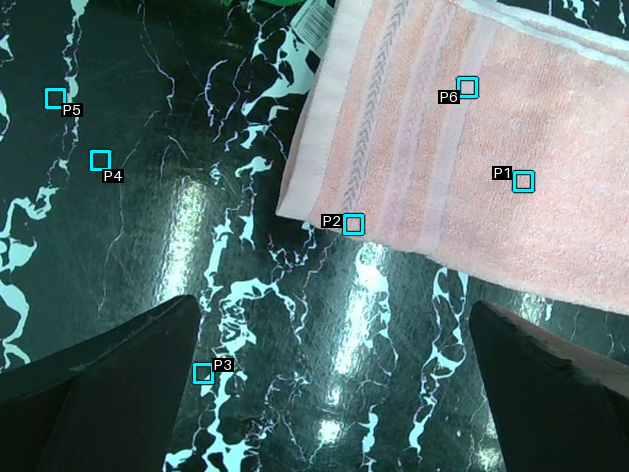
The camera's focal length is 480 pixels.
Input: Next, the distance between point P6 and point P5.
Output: 9.7 inches.
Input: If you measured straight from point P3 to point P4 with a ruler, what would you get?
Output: 5.7 inches.
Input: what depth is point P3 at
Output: 12.2 inches.
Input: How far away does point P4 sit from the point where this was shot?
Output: 11.5 inches.
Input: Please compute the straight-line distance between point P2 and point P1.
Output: 4.6 inches.
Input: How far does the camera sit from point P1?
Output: 11.8 inches.
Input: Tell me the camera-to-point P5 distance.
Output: 11.3 inches.
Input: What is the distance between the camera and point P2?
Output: 11.3 inches.
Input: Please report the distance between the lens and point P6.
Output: 11.6 inches.
